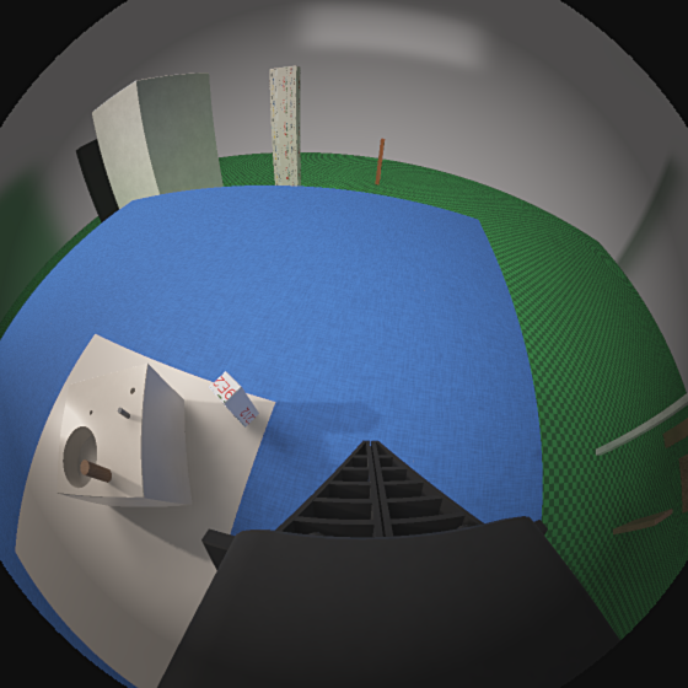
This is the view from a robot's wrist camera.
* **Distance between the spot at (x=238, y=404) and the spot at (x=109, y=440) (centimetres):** 11.3 centimetres
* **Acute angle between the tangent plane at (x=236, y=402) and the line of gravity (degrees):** 1 deg
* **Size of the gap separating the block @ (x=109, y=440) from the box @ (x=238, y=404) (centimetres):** 5.2 centimetres
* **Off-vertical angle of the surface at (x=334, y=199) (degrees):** 90 deg
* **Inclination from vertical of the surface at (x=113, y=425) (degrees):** 90 deg
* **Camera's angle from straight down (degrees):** 36 deg
